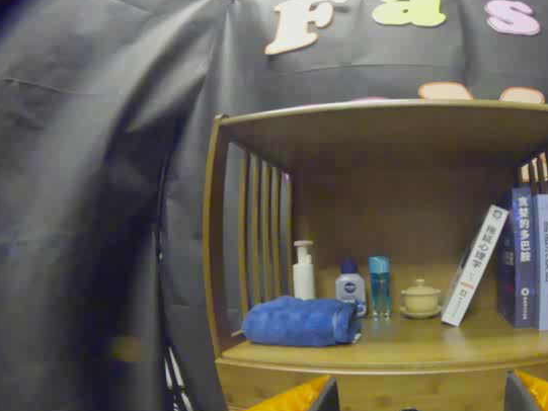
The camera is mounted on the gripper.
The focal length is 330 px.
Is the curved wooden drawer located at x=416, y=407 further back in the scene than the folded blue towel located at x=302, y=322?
nope

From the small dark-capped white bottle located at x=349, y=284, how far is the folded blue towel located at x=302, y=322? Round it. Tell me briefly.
The distance is about 9 inches.

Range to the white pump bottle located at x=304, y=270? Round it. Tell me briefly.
Its depth is about 27 inches.

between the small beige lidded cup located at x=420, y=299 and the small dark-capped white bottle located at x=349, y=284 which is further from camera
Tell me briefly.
The small dark-capped white bottle.

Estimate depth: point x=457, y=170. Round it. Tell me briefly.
Point x=457, y=170 sits about 26 inches away.

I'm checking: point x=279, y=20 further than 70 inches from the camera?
nope

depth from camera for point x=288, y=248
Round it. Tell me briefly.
Close to 29 inches.

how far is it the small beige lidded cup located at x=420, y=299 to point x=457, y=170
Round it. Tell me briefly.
My estimate is 14 inches.

